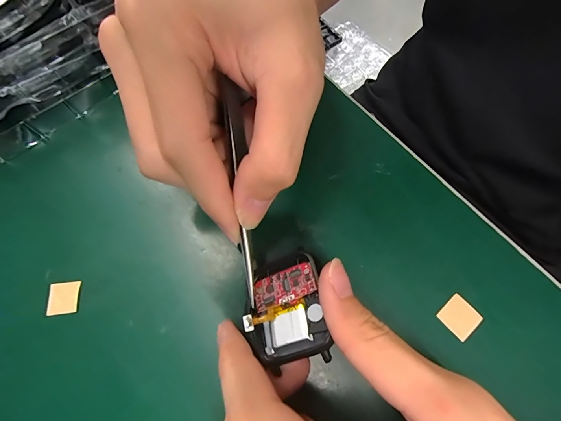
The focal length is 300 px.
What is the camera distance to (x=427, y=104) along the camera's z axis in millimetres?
350

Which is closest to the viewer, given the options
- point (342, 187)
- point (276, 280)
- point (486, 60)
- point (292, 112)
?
point (292, 112)

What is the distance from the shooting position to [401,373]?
10.0 cm

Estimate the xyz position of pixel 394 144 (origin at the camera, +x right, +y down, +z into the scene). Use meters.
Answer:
(0.066, -0.038, 0.176)

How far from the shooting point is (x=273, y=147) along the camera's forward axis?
0.386 ft

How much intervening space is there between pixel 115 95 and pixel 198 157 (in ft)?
0.41

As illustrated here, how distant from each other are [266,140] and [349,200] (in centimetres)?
6.7

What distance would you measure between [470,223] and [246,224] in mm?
112

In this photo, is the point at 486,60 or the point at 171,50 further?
the point at 486,60

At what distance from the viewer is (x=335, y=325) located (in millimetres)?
110

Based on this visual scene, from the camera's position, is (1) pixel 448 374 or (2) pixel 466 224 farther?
(2) pixel 466 224

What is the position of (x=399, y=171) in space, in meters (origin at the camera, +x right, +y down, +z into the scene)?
(0.066, -0.022, 0.170)

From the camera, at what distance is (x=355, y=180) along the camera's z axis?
0.553 feet

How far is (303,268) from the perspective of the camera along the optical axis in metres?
0.14

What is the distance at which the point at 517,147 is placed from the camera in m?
0.28

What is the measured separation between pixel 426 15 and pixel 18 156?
1.294 ft

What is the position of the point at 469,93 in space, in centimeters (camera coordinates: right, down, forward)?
(19.2, -11.9, 30.9)

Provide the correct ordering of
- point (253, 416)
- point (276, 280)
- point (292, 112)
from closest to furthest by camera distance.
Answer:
point (253, 416) < point (292, 112) < point (276, 280)

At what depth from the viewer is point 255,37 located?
0.397ft

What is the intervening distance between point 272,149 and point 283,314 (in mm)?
71

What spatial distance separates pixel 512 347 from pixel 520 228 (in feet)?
0.76

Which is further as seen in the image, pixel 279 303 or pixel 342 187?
pixel 342 187

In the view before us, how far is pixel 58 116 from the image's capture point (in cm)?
18.5
